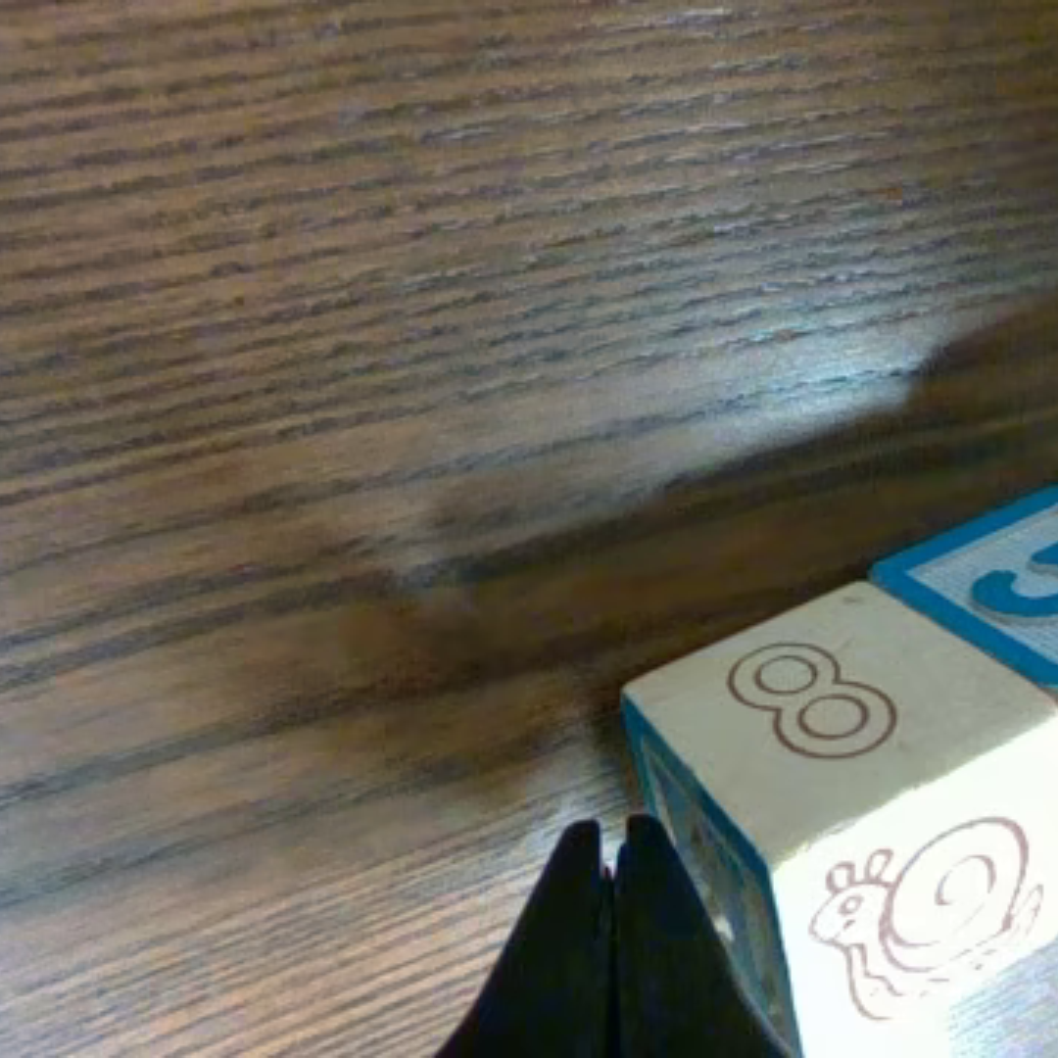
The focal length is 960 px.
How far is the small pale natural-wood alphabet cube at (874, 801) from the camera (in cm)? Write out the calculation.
Physical span ≈ 3.9 cm
Edges: (781, 614), (966, 985)
Apparent span = √((966 − 781)² + (985 − 614)²) = 415 px
Depth = focal length × physical span ÷ apparent span = 960 × 3.9 ÷ 415 = 9.0 cm
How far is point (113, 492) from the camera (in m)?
0.075
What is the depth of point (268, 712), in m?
0.086
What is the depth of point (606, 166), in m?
0.082
